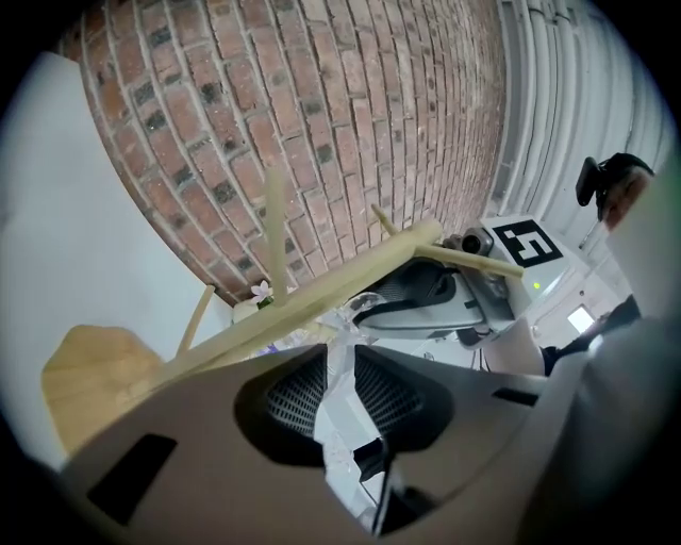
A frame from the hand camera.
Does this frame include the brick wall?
Yes.
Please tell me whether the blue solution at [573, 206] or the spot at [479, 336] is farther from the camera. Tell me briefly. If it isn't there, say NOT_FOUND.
NOT_FOUND
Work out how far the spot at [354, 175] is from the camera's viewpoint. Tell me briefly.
That's 395 mm.
